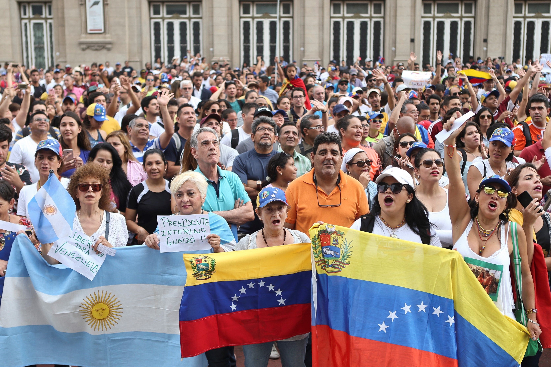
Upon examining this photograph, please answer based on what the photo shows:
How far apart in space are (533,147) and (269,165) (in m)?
3.27

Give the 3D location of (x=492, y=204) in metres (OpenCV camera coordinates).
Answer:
(1.58, 0.16, 4.26)

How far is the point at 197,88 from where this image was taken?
55.9ft

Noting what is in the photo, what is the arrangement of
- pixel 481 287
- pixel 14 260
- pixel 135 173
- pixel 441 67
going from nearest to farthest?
pixel 481 287 → pixel 14 260 → pixel 135 173 → pixel 441 67

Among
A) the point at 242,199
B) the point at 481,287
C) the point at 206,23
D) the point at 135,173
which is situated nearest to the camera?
the point at 481,287

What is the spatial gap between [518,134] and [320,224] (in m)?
5.16

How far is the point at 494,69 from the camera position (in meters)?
21.7

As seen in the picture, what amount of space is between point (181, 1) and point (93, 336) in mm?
27327

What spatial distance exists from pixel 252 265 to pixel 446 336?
1.52m

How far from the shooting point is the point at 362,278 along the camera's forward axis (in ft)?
14.5

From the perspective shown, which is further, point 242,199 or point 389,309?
point 242,199

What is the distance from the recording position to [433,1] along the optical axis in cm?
2966

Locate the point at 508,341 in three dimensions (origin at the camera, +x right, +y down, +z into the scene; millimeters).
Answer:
(1606, 1090, 4041)

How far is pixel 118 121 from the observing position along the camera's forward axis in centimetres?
1107

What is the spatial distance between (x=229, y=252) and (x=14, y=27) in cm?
3053

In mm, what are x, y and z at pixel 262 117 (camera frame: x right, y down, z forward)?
(-162, -794, 6979)

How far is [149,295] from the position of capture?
4921 millimetres

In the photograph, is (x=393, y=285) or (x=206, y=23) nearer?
(x=393, y=285)

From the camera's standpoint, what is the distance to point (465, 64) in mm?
28459

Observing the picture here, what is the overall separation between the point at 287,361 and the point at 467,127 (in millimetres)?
3874

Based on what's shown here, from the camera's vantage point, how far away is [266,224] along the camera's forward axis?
4.65 metres

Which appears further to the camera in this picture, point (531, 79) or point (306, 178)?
point (531, 79)

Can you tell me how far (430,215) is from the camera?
524cm
